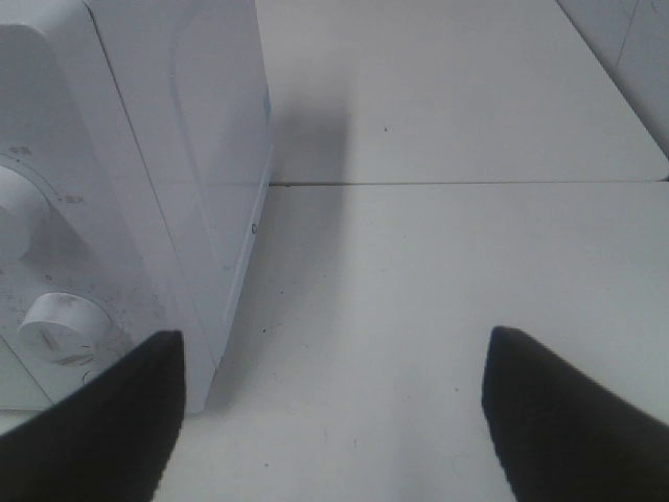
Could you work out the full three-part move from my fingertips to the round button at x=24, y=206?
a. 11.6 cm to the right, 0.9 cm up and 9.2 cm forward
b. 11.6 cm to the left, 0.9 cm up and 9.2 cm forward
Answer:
b
